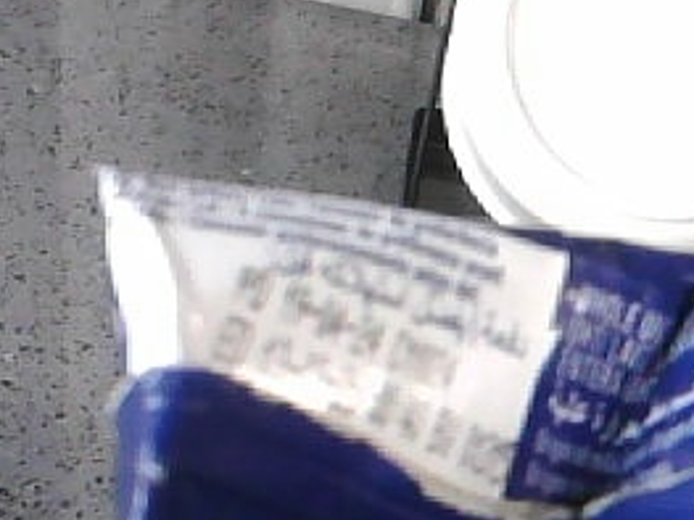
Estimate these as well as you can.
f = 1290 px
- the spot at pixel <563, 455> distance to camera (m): 0.092
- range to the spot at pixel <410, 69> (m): 0.484
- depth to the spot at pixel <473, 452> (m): 0.091
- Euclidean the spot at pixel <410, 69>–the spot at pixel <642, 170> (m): 0.241
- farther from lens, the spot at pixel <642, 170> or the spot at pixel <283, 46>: spot at pixel <283, 46>
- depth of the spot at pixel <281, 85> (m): 0.465
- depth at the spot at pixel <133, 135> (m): 0.433
